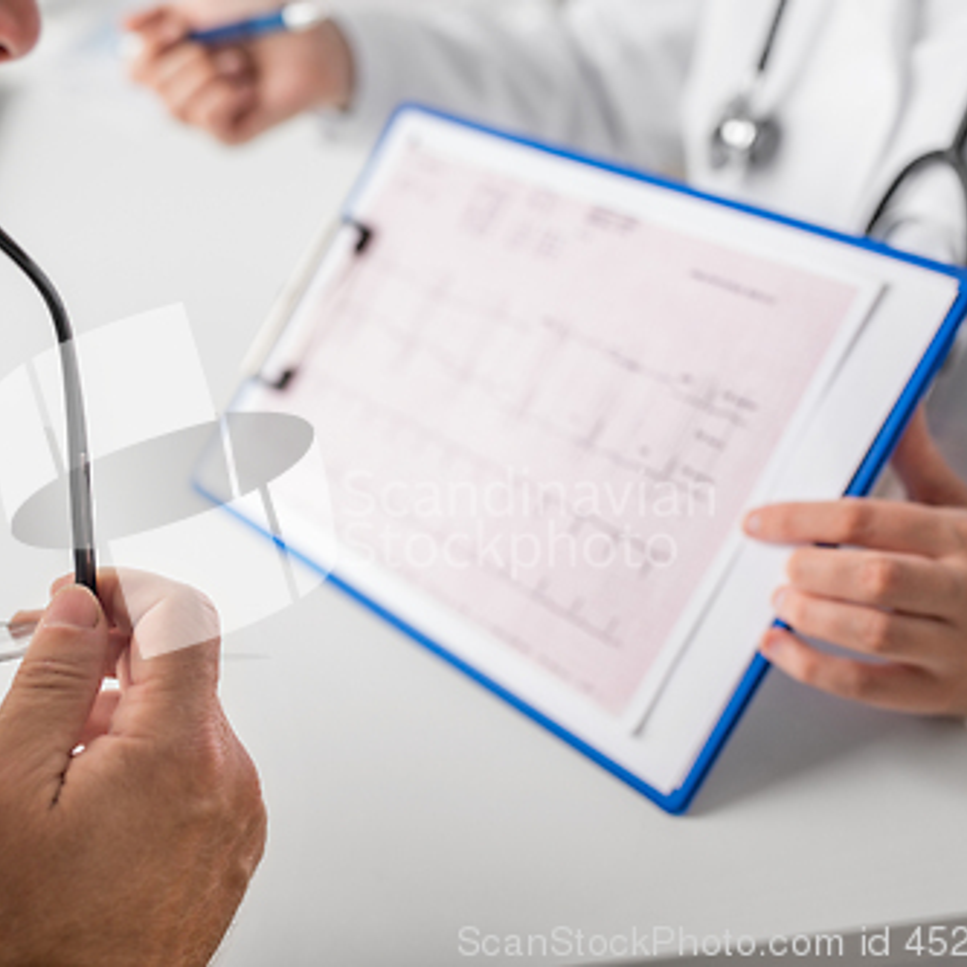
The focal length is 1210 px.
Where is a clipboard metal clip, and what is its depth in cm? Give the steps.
Location: (291, 300)
Endpoints: (256, 378), (352, 219)
Apparent span = √((352 − 256)² + (378 − 219)²) = 186 px
Actual span ≈ 8.7 cm
Depth = focal length × actual span / apparent span = 1210 × 8.7 / 186 = 56.6 cm
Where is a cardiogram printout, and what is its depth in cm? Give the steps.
Location: (559, 410)
Endpoints: (326, 271), (739, 521)
Apparent span = √((739 − 326)² + (521 − 271)²) = 483 px
Actual span ≈ 22.1 cm
Depth = focal length × actual span / apparent span = 1210 × 22.1 / 483 = 55.4 cm
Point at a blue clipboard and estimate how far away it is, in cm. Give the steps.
Location: (855, 489)
Endpoints: (547, 727), (779, 216)
Apparent span = √((779 − 547)² + (727 − 216)²) = 561 px
Actual span ≈ 22.5 cm
Depth = focal length × actual span / apparent span = 1210 × 22.5 / 561 = 48.5 cm
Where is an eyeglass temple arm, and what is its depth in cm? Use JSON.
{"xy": [68, 378], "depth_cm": 37.2}
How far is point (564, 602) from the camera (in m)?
0.536
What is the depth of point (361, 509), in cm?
55.2
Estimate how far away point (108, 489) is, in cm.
38.1
